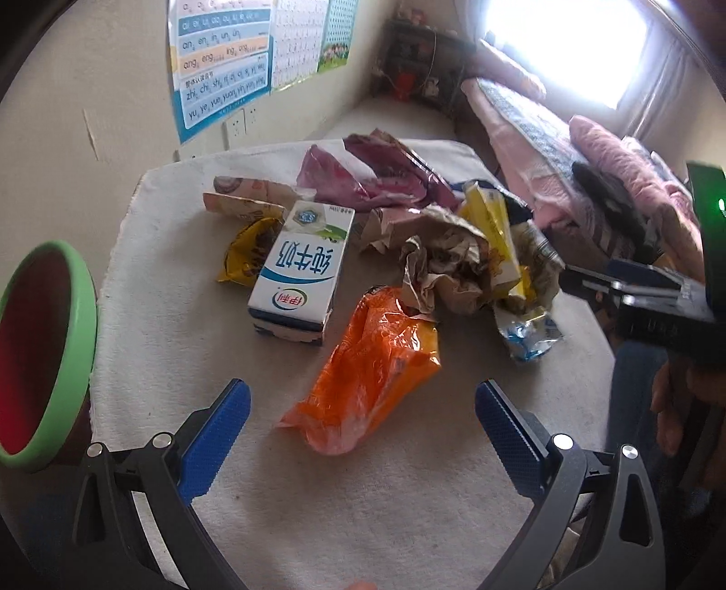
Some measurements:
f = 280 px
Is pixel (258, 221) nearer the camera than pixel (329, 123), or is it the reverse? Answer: pixel (258, 221)
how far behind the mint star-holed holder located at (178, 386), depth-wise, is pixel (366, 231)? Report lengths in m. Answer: not found
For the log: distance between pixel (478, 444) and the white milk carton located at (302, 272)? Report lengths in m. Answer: around 0.177 meters
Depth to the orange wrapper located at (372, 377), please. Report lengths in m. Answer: around 0.136 meters
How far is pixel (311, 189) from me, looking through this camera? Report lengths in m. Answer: around 0.246 meters
